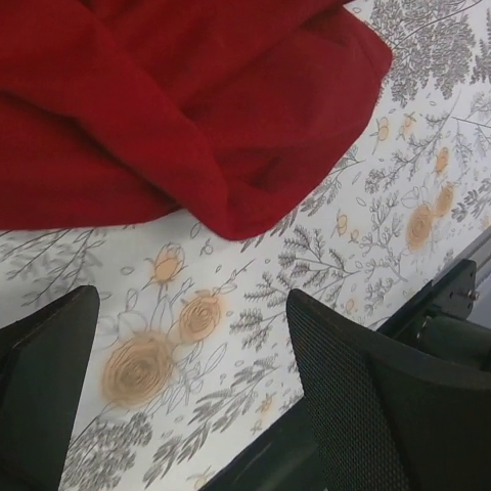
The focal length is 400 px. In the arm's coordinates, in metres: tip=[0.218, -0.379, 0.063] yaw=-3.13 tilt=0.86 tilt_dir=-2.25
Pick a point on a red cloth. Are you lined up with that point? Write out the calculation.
Red cloth: pixel (35, 113)
Going straight down, the gripper lands at: (134, 269)
Gap right in the picture ~ -0.043 m
Gap up in the picture ~ 0.065 m
Picture right, in the arm's axes = (cos(yaw), sin(yaw)) = (cos(-3.13), sin(-3.13)) = (-1.000, -0.012)
Picture up, in the arm's axes = (-sin(yaw), cos(yaw)) = (0.012, -1.000)
Move = gap right * picture right + gap up * picture up = -0.043 * (-1.000, -0.012) + 0.065 * (0.012, -1.000) = (0.044, -0.064) m
Goal = tip + move = (0.218, -0.379) + (0.044, -0.064) = (0.262, -0.443) m
Length of the move = sqrt(0.044**2 + (-0.064)**2) = 0.078 m
Lined up (within 0.02 m)? 0.078 >= 0.02, so no
